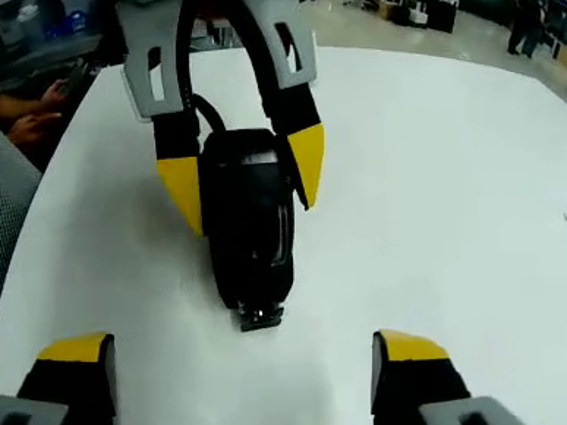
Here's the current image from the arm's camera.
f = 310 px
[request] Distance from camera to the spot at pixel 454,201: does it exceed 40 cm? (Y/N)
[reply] N
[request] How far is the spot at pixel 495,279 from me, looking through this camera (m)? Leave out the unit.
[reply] 0.206
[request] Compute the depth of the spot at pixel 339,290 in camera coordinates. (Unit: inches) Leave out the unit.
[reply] 7.7
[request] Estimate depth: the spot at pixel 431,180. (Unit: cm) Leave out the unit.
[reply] 27.5
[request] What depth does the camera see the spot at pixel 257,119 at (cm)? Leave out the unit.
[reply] 32.0
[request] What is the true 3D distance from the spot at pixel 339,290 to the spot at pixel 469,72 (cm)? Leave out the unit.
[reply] 60.8
